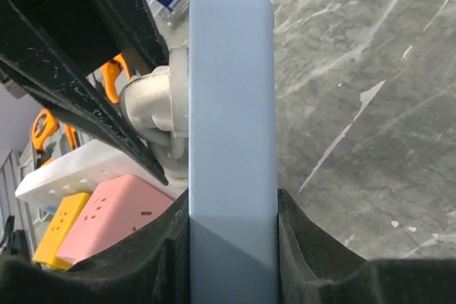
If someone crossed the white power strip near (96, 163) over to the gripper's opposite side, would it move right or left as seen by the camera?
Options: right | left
right
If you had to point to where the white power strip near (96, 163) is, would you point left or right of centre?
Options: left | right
left
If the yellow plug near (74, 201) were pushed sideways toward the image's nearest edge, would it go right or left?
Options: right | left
left
